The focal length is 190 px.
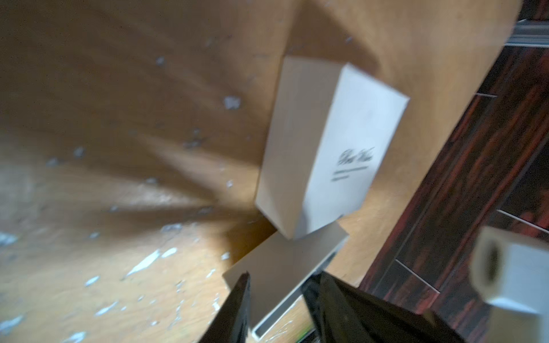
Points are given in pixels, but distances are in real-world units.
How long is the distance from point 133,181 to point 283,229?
0.229 ft

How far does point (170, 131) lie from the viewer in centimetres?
7.5

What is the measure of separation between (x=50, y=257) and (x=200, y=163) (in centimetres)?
6.0

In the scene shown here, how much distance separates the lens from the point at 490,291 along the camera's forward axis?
88 mm

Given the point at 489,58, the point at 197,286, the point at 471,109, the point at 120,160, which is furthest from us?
the point at 471,109

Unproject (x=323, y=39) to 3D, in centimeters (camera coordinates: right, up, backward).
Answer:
(2.5, 6.6, -10.3)

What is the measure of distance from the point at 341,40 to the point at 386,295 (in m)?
0.650

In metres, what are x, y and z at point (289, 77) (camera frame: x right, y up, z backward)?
(0.006, 0.041, -0.090)

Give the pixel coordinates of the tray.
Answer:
(276,267)

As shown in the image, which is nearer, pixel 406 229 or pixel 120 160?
pixel 120 160

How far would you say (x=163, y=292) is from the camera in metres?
0.109

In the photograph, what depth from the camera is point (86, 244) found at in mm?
74

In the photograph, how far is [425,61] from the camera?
197 mm

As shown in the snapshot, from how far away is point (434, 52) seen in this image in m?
0.202

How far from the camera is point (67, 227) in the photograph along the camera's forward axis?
68mm

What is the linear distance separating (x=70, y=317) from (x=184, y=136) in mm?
88

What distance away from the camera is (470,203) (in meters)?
0.451

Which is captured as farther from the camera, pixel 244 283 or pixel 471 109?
pixel 471 109
